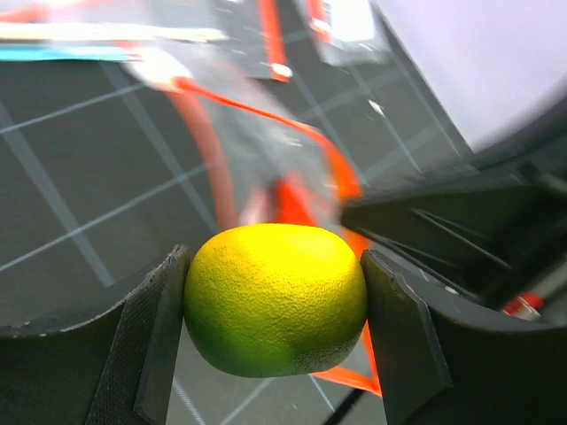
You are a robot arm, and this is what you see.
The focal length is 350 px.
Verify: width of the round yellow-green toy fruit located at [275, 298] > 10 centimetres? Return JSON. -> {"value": false}
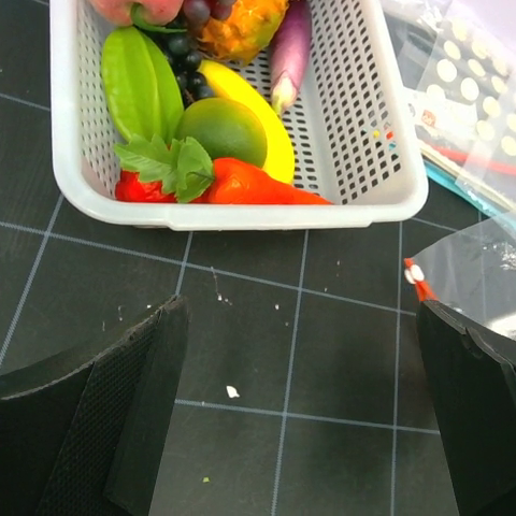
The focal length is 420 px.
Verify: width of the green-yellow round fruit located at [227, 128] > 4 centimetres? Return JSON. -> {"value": true}
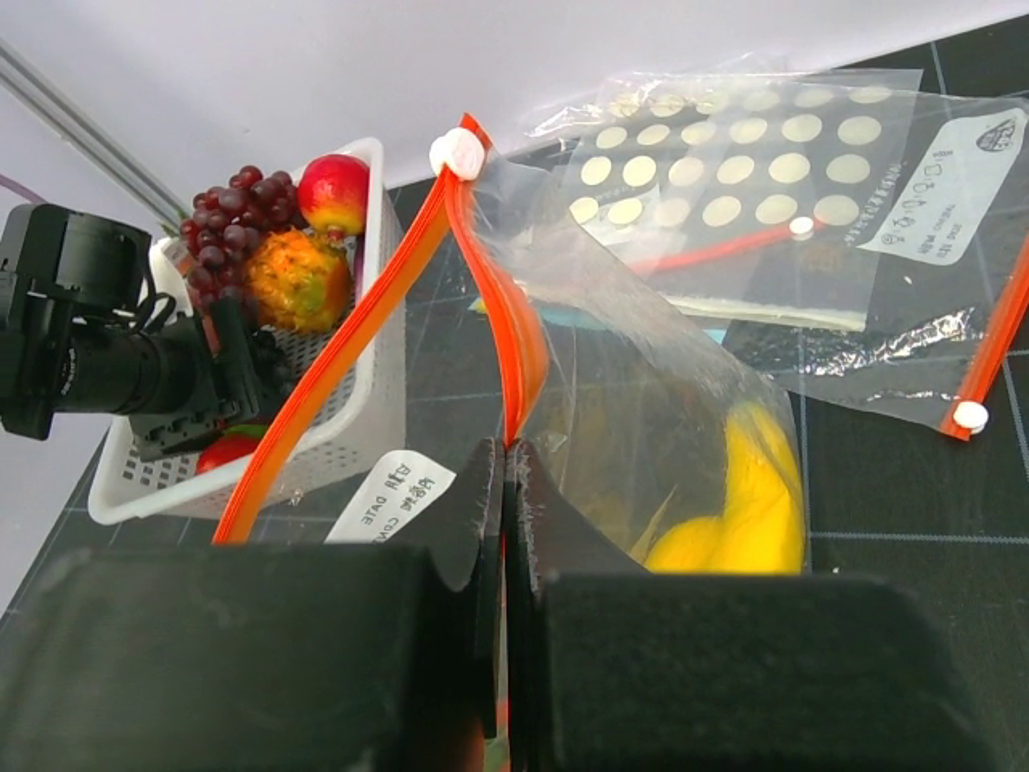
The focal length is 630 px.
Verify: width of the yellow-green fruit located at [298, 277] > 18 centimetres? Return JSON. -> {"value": false}
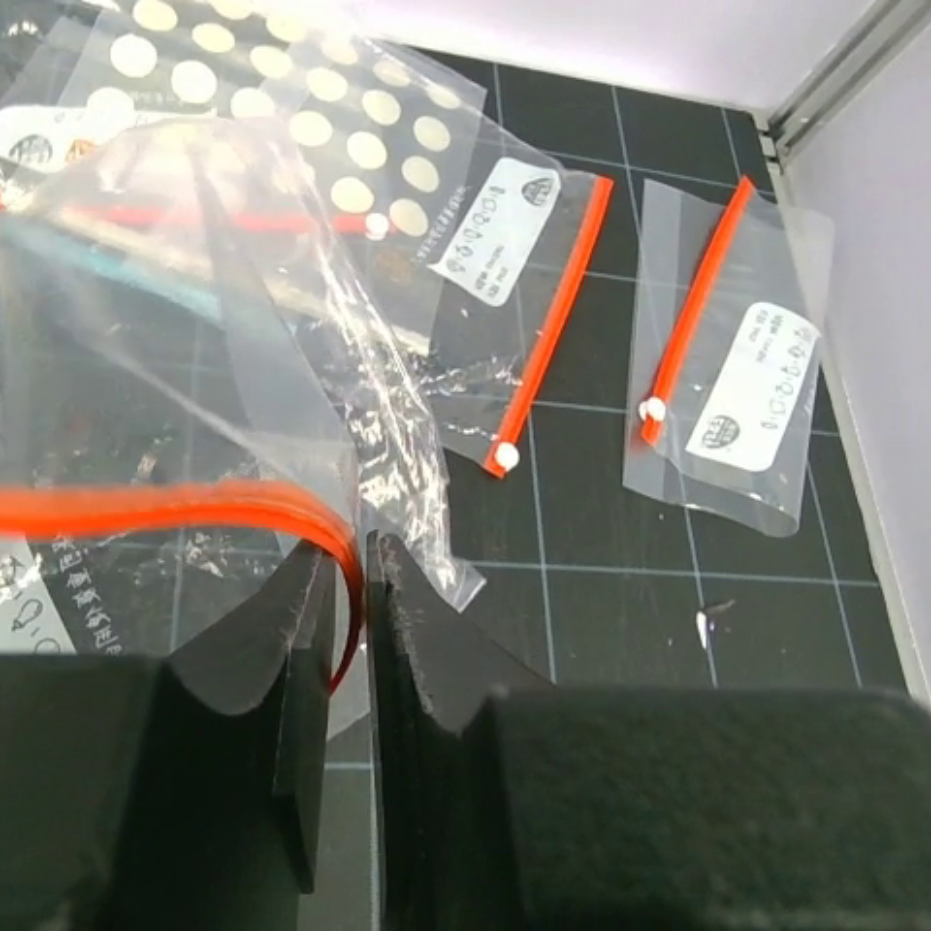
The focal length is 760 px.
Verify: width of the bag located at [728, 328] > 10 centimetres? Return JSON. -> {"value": true}
